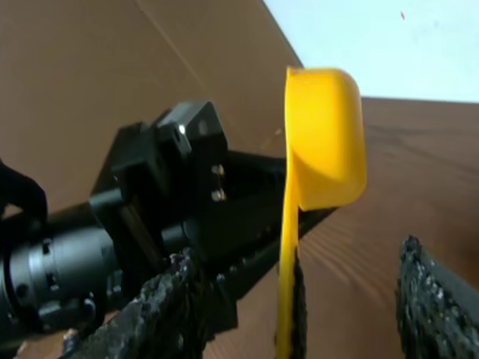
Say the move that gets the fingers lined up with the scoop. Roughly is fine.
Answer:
right by 0 inches, then up by 1 inch
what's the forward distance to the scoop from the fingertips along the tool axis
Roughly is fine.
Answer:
3 inches
